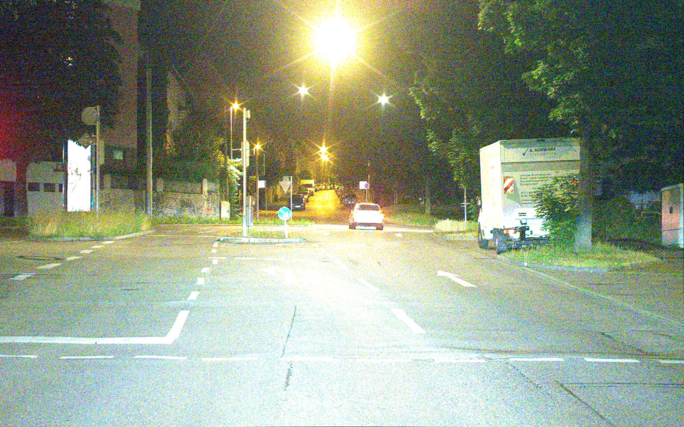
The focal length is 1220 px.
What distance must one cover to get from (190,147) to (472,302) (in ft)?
196

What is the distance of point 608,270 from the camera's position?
24.5 meters

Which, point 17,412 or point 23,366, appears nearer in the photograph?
point 17,412

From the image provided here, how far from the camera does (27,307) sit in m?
16.5

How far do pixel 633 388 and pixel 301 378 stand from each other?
9.00 ft

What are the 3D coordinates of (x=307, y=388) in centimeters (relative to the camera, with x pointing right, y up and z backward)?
(-26, -143, -982)

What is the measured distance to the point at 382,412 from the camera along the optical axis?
8749 millimetres

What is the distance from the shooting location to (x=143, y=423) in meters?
8.21

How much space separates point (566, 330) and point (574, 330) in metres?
0.11

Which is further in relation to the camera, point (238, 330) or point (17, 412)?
point (238, 330)

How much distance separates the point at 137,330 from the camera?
45.3 feet

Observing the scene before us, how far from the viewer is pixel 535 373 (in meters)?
10.7

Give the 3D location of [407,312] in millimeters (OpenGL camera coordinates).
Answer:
(907, -1384, -16430)

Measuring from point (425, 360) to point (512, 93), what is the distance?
31.8 meters

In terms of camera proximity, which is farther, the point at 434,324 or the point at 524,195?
the point at 524,195

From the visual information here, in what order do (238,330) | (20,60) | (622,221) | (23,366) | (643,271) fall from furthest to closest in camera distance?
1. (20,60)
2. (622,221)
3. (643,271)
4. (238,330)
5. (23,366)

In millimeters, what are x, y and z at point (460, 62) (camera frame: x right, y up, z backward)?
(4644, 5610, -46940)

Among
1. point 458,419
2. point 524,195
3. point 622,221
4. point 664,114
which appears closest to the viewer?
point 458,419

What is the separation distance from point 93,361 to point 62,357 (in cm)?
40

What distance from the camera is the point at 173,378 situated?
10.3 metres

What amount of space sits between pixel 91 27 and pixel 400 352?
41029 millimetres

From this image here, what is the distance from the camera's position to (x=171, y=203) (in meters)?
69.9

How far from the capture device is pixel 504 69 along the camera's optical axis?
42.6 m
